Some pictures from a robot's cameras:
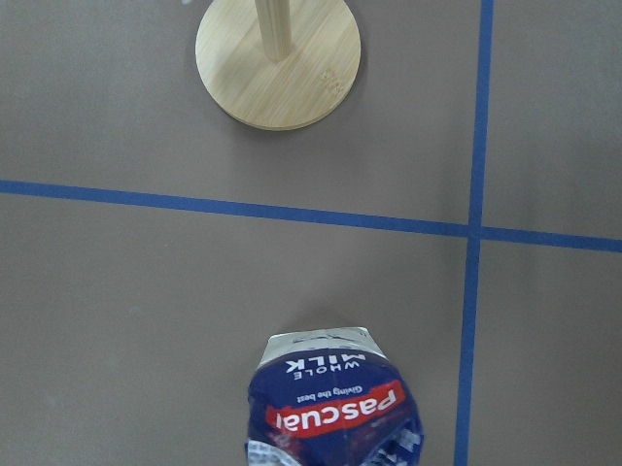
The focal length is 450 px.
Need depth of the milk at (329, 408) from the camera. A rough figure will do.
~0.18 m
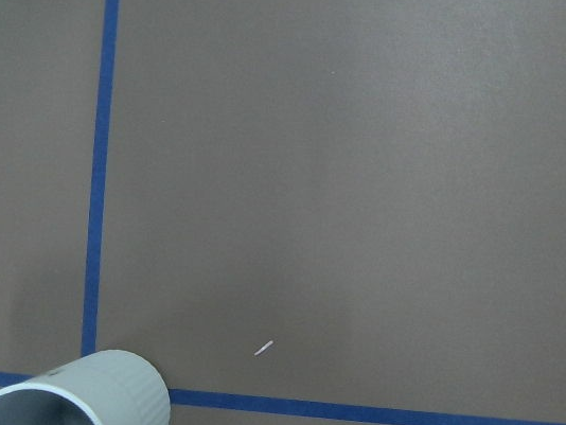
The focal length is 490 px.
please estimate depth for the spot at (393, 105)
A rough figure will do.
~0.32 m
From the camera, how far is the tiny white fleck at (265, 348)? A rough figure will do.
~0.32 m
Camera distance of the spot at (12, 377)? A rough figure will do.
~0.34 m
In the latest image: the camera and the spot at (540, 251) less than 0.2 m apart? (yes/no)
No
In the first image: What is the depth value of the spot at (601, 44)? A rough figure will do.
~0.36 m
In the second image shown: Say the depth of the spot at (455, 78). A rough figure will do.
~0.32 m
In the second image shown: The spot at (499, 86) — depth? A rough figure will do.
~0.32 m
